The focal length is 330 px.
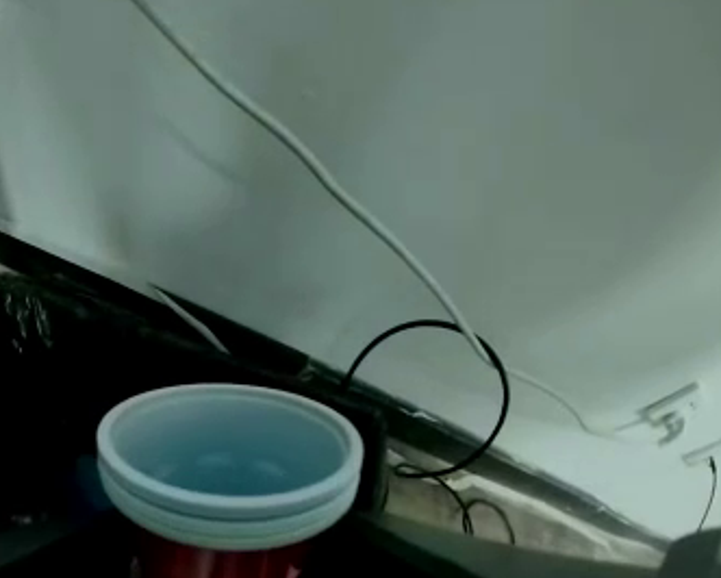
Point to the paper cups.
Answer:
(229, 463)

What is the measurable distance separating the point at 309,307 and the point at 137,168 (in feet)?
0.77

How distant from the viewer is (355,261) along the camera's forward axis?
0.33m

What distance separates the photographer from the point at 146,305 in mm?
364

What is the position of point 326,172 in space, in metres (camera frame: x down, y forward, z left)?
(-0.095, 0.270, 0.024)

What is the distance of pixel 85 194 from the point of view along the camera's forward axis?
0.28 meters

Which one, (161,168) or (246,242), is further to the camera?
(246,242)

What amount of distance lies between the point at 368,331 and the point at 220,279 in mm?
180

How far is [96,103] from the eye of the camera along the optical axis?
8.55 inches

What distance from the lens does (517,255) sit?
1.009 ft

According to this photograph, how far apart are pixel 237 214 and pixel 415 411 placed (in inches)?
13.92

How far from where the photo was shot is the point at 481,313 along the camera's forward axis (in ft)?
1.16

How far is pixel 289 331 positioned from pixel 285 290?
0.208 ft

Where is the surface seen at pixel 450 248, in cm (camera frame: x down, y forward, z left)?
(-3.6, 31.0, -8.0)

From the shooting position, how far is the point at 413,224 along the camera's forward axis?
29.7 cm

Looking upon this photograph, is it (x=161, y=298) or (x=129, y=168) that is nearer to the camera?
(x=129, y=168)

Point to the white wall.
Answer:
[470, 83]

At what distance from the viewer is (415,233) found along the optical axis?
0.990 feet
